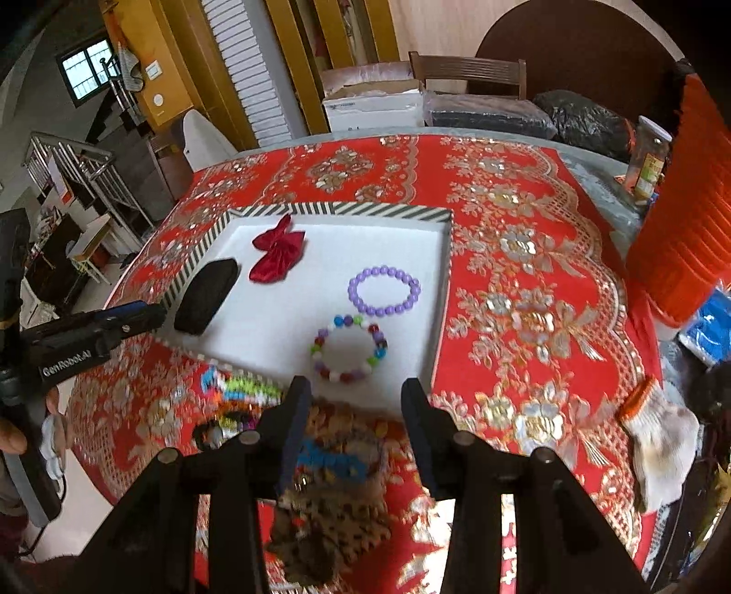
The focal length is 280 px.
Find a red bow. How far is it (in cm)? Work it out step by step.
Position in the image: (283, 246)
Endpoints: (249, 275), (301, 231)
Apparent span = √((301 − 249)² + (275 − 231)²) = 68 px
Real span ≈ 8.0 cm
Distance from the camera = focal length × real span ÷ apparent span = 280 × 8.0 ÷ 68 = 32.9 cm
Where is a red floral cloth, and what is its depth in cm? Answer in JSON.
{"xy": [547, 343], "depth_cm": 21.5}
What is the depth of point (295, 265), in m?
0.33
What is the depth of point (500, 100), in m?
0.53
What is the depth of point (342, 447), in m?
0.21
